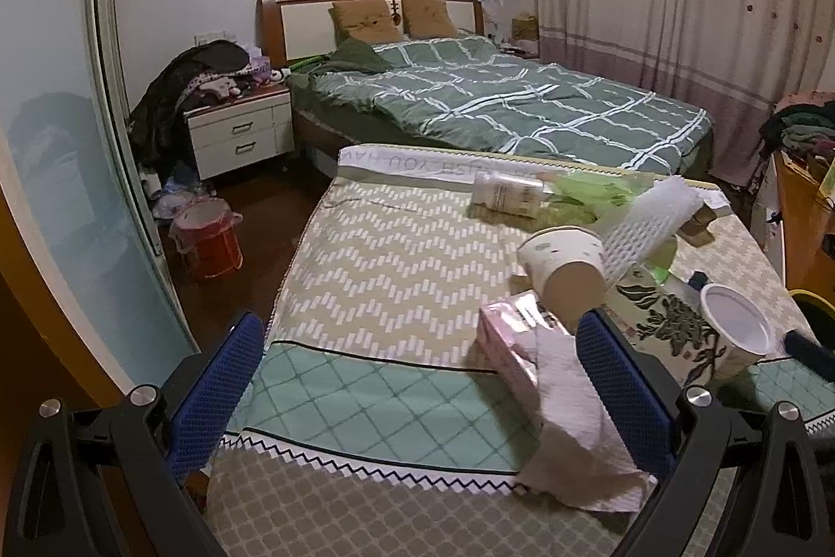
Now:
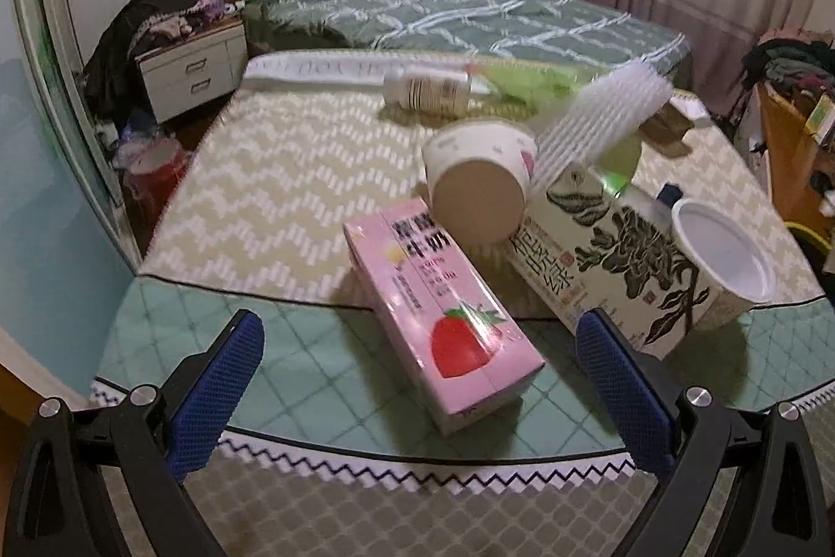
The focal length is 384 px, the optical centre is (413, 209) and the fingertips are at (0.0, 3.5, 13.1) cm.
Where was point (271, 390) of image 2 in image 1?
[425, 432]
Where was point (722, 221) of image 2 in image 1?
[736, 298]
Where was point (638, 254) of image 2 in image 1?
[679, 327]
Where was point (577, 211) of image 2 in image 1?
[638, 299]
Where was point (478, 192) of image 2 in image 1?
[574, 286]
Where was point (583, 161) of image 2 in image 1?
[637, 259]
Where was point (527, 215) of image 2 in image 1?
[604, 301]
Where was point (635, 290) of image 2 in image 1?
[677, 351]
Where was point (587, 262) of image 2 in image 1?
[644, 334]
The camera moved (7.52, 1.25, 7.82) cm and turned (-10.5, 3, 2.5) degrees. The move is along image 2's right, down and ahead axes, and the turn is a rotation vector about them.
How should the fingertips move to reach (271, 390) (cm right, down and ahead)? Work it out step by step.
Same point in image 1: (425, 432)
Lens distortion: too large to triangulate
Estimated depth ~ 17.5 cm
Right of the camera ~ -7.4 cm
Down from the camera ~ 9.5 cm
From the fingertips = (right, down, depth) - fingertips = (-7.4, 9.5, 17.5) - (0.0, 3.5, 13.1) = (-7.4, 6.0, 4.4) cm
Would closing now pinch that exact spot? no
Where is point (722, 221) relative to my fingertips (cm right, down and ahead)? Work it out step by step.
Same point in image 1: (736, 298)
Lens distortion: too large to triangulate
Estimated depth ~ 21.3 cm
Right of the camera ~ 22.6 cm
Down from the camera ~ 0.8 cm
From the fingertips = (right, down, depth) - fingertips = (22.6, 0.8, 21.3) - (0.0, 3.5, 13.1) = (22.6, -2.7, 8.2) cm
Would closing now pinch that exact spot? no
